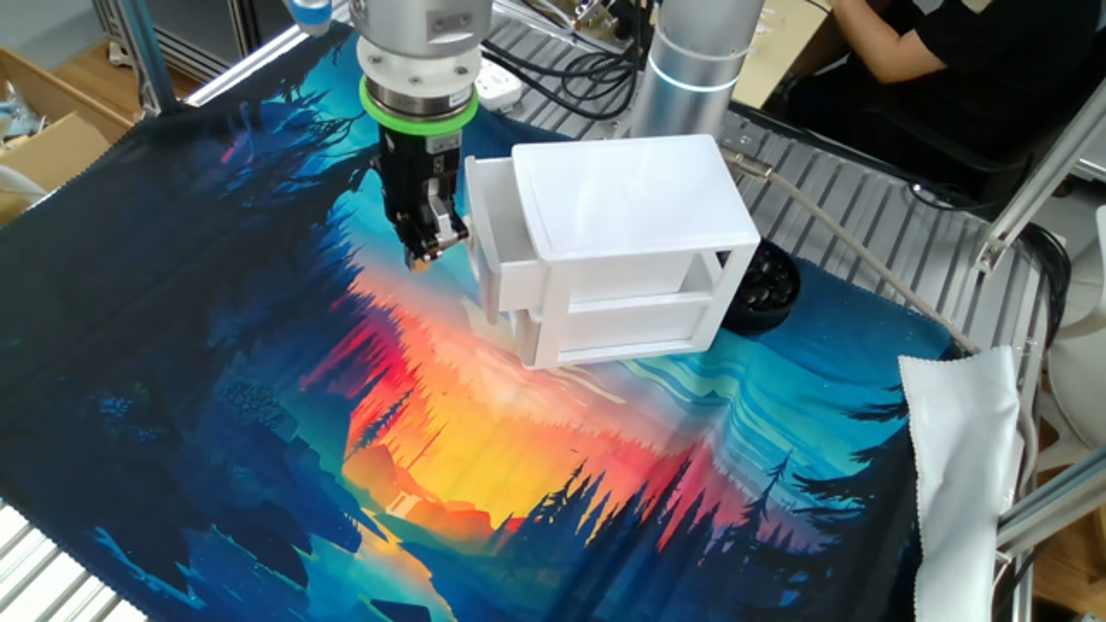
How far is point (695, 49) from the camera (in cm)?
98.3
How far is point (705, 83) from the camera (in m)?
1.022
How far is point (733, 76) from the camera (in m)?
1.038
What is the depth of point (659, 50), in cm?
102.9
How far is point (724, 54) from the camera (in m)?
0.987
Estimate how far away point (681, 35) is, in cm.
98.1
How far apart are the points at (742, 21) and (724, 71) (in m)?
0.074
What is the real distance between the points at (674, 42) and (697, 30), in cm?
3.8
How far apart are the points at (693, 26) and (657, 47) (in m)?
0.077
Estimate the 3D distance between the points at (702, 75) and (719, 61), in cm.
2.8
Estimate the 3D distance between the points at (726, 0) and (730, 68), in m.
0.102
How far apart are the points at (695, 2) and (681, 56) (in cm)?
7.2
